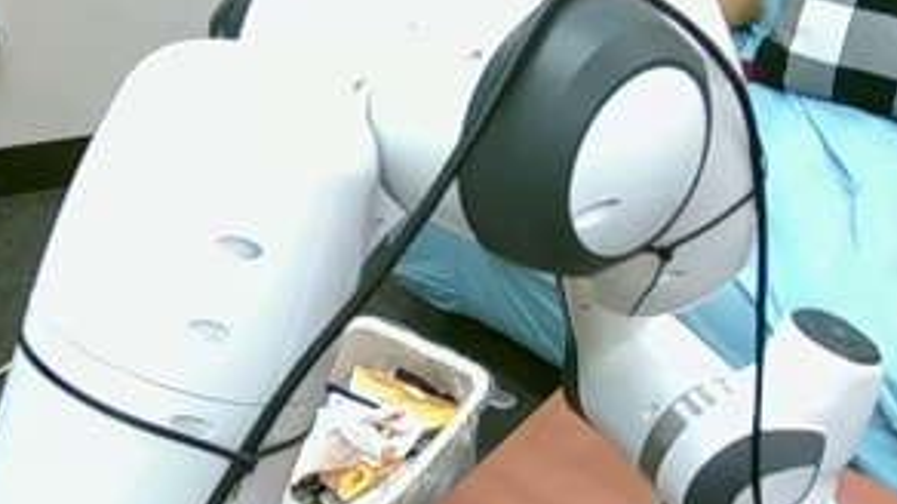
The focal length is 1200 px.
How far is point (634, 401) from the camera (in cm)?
79.5
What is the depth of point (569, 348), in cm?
82.0
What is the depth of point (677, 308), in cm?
60.3
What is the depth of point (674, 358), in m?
0.799
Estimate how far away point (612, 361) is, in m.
0.806
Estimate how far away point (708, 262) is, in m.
0.575
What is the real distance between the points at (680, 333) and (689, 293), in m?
0.233
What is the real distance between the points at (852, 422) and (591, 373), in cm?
17.9
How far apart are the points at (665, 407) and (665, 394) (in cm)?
0.9
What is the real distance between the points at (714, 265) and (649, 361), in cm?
22.5
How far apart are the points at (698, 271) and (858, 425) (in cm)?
28.9
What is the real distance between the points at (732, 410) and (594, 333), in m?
0.101
